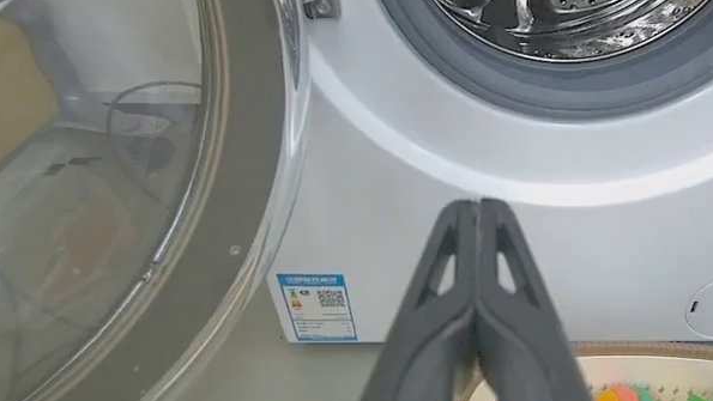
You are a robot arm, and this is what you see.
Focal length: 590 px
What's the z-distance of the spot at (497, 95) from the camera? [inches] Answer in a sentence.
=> It's 18.7 inches away.
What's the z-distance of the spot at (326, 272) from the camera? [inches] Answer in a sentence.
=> It's 24.2 inches away.
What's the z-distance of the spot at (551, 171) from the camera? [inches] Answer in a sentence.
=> It's 19.9 inches away.
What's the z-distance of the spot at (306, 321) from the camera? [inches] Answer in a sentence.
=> It's 26.4 inches away.
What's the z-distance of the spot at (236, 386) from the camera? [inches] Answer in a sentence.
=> It's 28.0 inches away.
